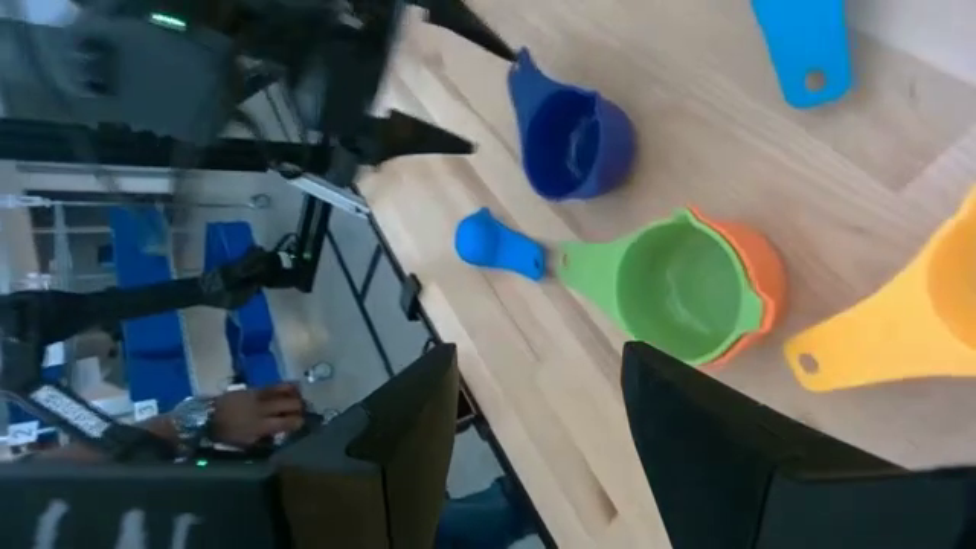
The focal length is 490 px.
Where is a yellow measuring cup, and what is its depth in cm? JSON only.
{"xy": [903, 336], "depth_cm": 20.1}
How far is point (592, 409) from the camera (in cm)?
39.4
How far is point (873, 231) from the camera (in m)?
0.24
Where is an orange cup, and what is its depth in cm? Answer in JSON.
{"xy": [754, 249], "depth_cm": 25.2}
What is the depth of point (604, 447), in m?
0.39
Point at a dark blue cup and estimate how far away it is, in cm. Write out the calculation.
Pixel: (574, 127)
Edge pixels: (515, 111), (625, 178)
Size in pixels = sqrt((625 - 515)^2 + (178 - 111)^2) = 129 px
Physical size ≈ 9.1 cm
Distance = focal length * physical size / size in pixels = 490 * 9.1 / 129 = 34.6 cm
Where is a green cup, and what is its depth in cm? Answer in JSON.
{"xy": [662, 276], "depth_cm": 30.5}
